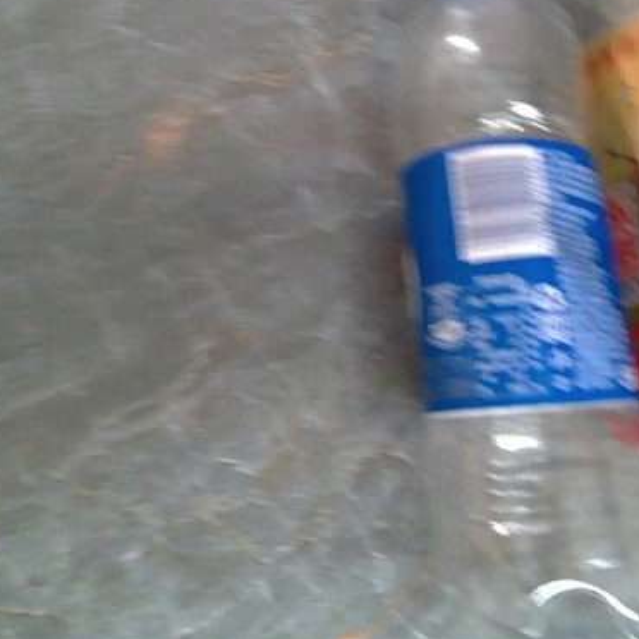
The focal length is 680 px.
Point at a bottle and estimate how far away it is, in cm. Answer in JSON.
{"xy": [541, 471], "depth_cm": 17.9}
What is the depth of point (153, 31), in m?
0.237
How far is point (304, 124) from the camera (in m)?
0.241
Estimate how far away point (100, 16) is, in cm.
23.4
